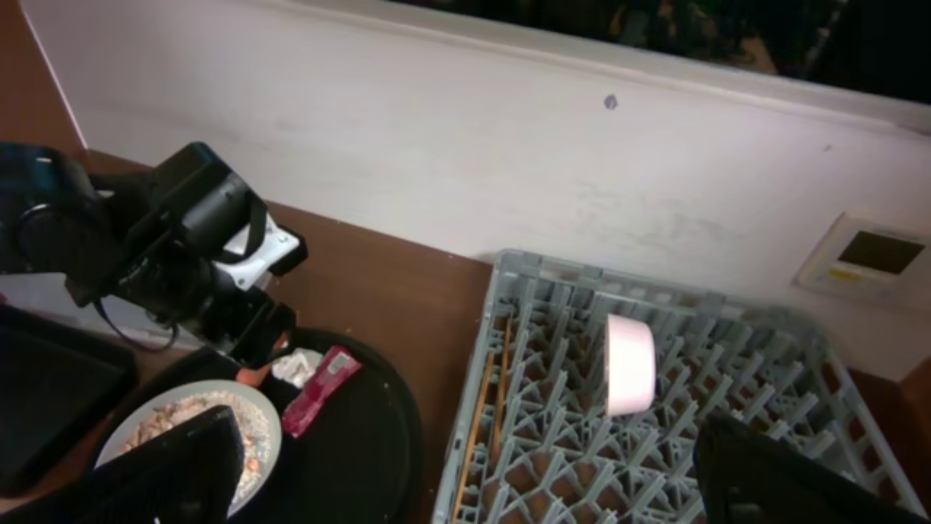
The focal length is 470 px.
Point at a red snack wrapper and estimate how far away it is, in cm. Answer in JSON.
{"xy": [338, 368], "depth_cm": 63.9}
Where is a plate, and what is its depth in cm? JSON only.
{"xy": [205, 386], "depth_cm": 58.5}
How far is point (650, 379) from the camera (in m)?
0.497
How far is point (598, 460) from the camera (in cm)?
56.8
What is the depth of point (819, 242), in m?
0.665
